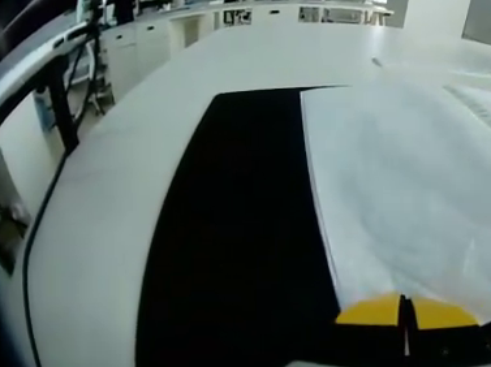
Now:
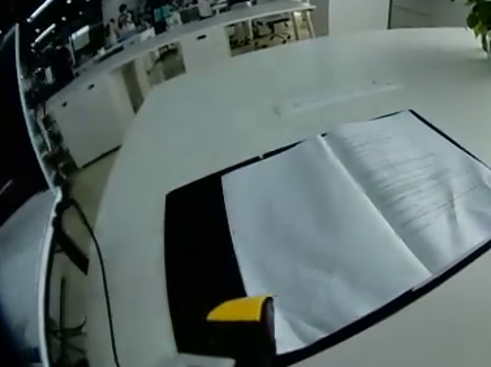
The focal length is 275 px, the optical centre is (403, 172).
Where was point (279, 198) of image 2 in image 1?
[390, 125]
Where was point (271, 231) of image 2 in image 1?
[378, 155]
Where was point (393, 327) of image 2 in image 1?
out of view
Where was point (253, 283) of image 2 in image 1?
[339, 217]
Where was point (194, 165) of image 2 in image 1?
[264, 79]
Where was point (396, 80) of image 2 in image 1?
out of view
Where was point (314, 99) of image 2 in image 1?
[417, 64]
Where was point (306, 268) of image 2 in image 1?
[443, 212]
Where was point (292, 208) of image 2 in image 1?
[411, 138]
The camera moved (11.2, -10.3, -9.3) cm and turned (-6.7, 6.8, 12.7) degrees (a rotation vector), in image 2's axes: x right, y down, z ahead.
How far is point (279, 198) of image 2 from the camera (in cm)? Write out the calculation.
Same point in image 1: (390, 125)
Lens distortion: too large to triangulate
Estimated depth ~ 34.3 cm
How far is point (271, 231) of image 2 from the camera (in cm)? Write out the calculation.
Same point in image 1: (378, 155)
Lens distortion: too large to triangulate
Estimated depth ~ 30.4 cm
